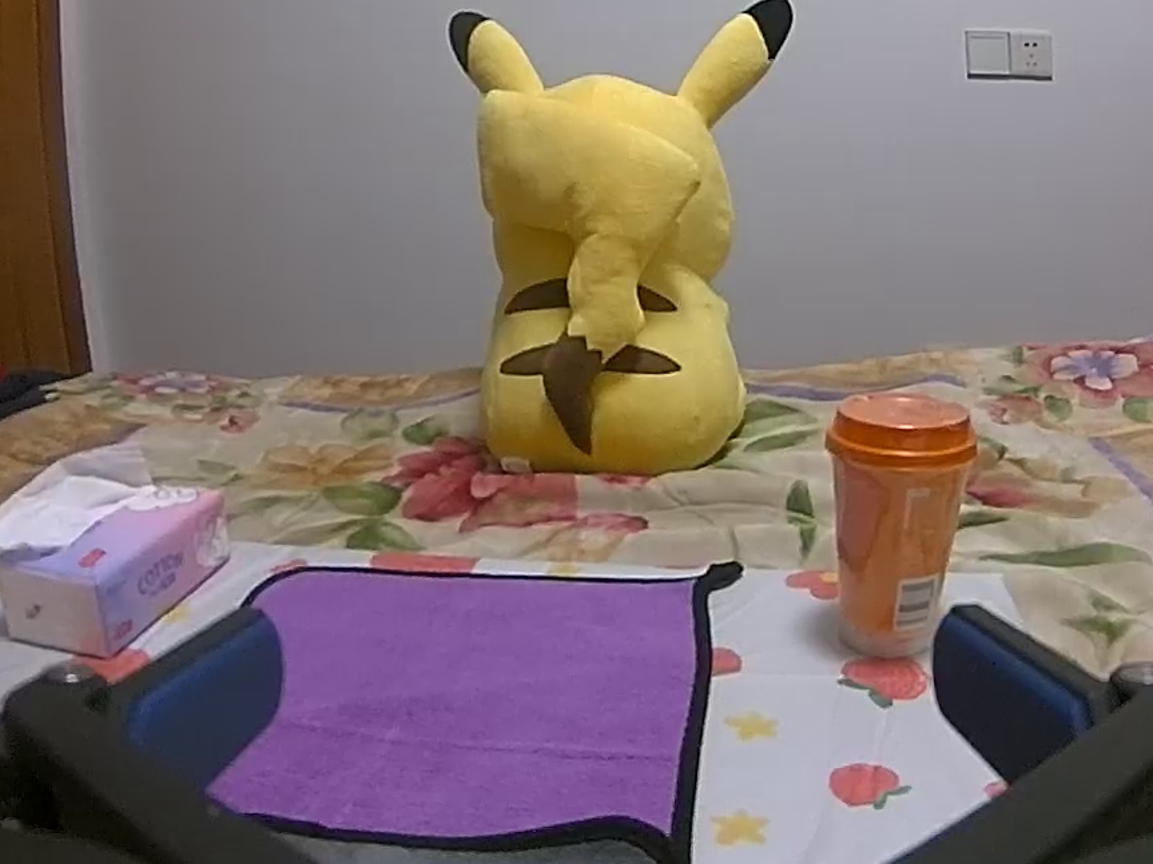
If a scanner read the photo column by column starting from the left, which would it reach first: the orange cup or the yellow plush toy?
the yellow plush toy
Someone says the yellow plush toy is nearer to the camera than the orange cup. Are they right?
no
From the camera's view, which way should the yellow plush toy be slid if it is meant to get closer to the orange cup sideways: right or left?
right
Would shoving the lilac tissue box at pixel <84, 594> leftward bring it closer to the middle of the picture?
no
